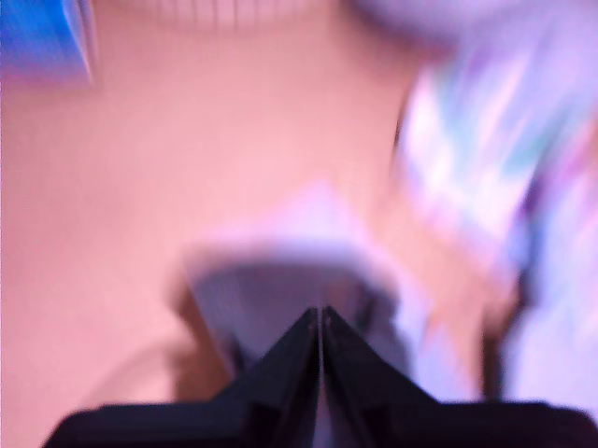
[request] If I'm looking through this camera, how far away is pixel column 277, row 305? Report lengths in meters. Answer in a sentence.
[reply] In camera coordinates, pixel column 277, row 305 has a depth of 0.192 meters.
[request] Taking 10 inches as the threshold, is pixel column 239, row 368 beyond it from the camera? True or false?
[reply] False
